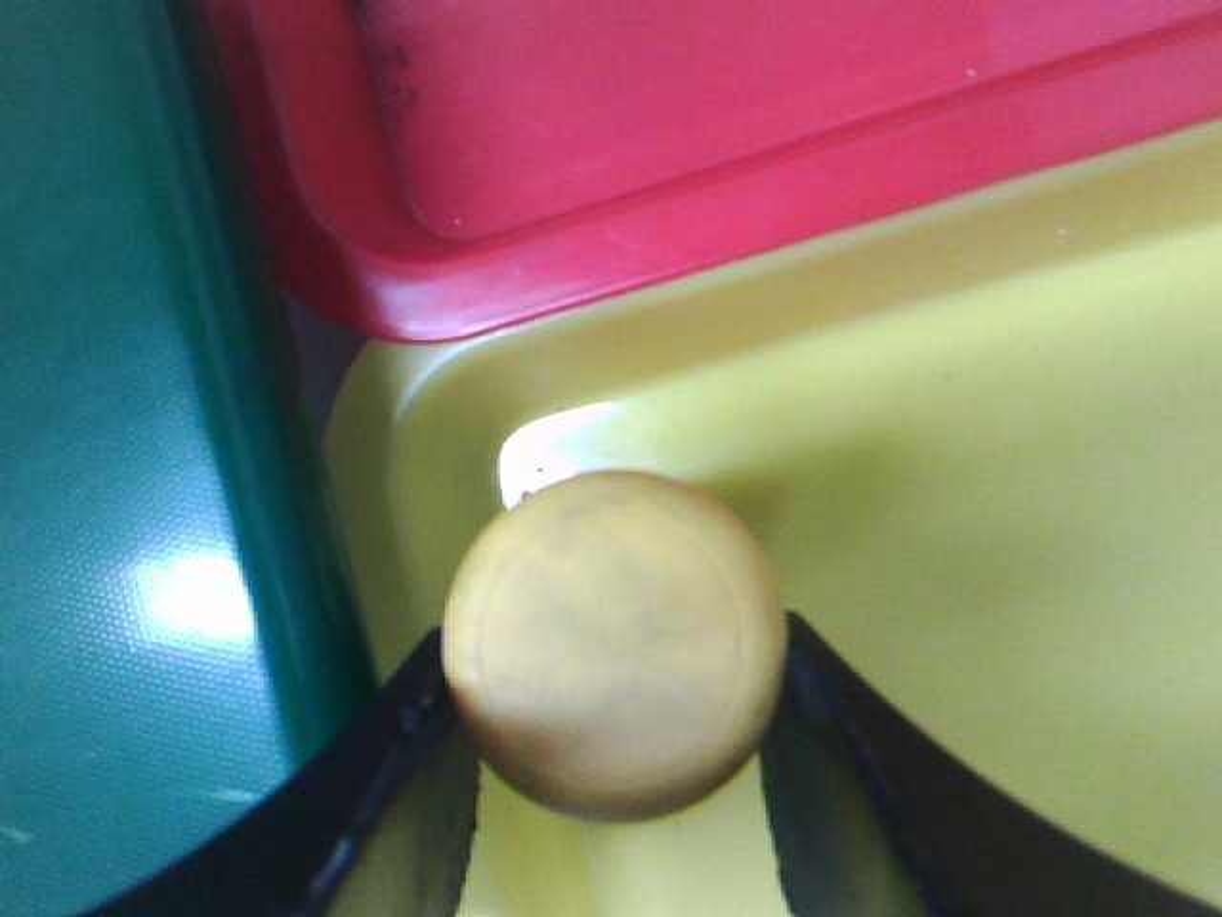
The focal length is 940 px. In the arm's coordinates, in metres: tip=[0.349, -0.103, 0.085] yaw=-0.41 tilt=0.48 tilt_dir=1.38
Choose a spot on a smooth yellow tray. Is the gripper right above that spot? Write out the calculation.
Smooth yellow tray: pixel (951, 402)
Going straight down, the gripper lands at: (629, 694)
Error right in the image ≈ 0.058 m
Error up in the image ≈ 0.045 m
Image right, in the arm's axes = (cos(yaw), sin(yaw)) = (cos(-0.41), sin(-0.41)) = (0.917, -0.399)
Image up, in the arm's axes = (-sin(yaw), cos(yaw)) = (0.399, 0.917)
Move = error right × image right + error up × image up = 0.058 × (0.917, -0.399) + 0.045 × (0.399, 0.917) = (0.071, 0.018) m
Target = tip + move = (0.349, -0.103) + (0.071, 0.018) = (0.420, -0.085) m
Length of the move = √(0.071² + 0.018²) = 0.073 m
Lined up (within 0.02 m)? 0.073 ≥ 0.02, so no
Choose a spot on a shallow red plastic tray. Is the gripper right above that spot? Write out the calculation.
Shallow red plastic tray: pixel (478, 167)
Going straight down, the gripper lands at: (629, 694)
Error right in the image ≈ -0.037 m
Error up in the image ≈ 0.097 m
Image right, in the arm's axes = (cos(yaw), sin(yaw)) = (cos(-0.41), sin(-0.41)) = (0.917, -0.399)
Image up, in the arm's axes = (-sin(yaw), cos(yaw)) = (0.399, 0.917)
Move = error right × image right + error up × image up = -0.037 × (0.917, -0.399) + 0.097 × (0.399, 0.917) = (0.005, 0.104) m
Target = tip + move = (0.349, -0.103) + (0.005, 0.104) = (0.354, 0.001) m
Length of the move = √(0.005² + 0.104²) = 0.104 m
Lined up (within 0.02 m)? 0.104 ≥ 0.02, so no
